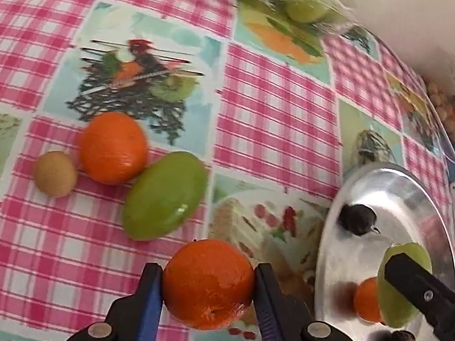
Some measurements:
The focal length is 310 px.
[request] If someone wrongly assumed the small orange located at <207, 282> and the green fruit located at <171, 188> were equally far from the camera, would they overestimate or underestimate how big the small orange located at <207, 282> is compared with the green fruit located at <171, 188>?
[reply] overestimate
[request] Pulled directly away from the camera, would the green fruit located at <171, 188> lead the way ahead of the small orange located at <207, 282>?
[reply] yes
